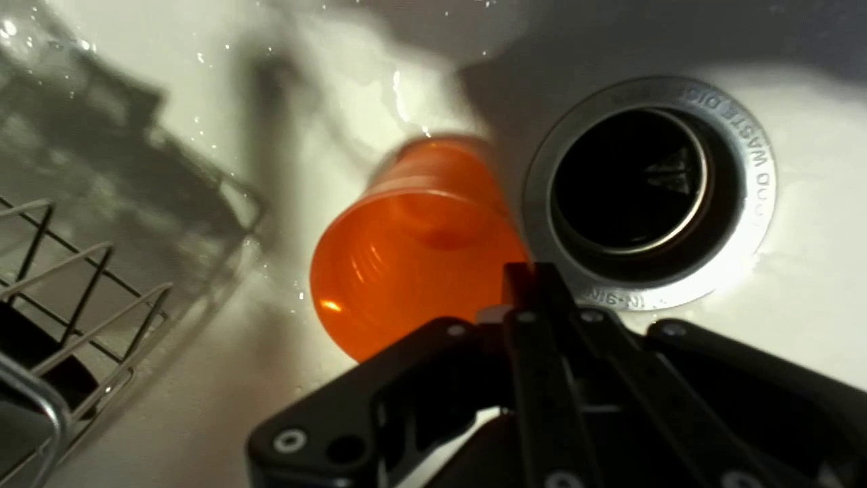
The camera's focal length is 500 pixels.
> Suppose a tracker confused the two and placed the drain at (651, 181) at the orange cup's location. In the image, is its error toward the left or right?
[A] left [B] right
[A] left
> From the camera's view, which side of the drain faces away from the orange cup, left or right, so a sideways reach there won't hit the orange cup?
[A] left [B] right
[B] right
